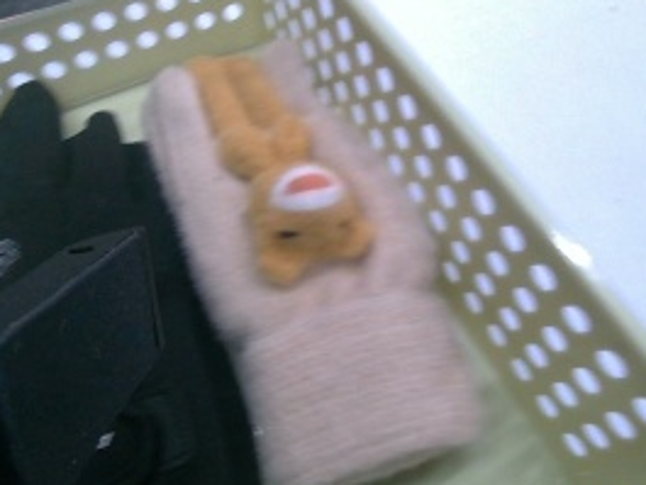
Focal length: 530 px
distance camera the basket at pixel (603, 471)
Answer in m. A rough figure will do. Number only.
0.17

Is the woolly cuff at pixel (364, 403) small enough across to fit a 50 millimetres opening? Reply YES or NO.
NO.

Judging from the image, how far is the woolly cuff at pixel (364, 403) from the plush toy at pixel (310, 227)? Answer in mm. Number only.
58

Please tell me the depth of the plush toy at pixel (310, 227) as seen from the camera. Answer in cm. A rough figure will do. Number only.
17

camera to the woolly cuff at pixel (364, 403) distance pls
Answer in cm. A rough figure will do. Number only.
16

